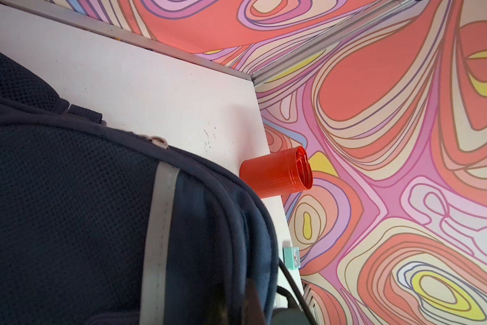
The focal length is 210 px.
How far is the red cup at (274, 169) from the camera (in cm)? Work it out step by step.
Physical size ≈ 9.6 cm
Opposite edges: (270, 153), (280, 194)
Apparent size = √((280 - 270)² + (194 - 153)²) = 42 px
Depth = focal length · physical size / apparent size = 210 · 9.6 / 42 = 48.0 cm
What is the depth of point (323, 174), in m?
0.70
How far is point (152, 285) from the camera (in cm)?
8.7
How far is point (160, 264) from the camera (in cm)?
9.0
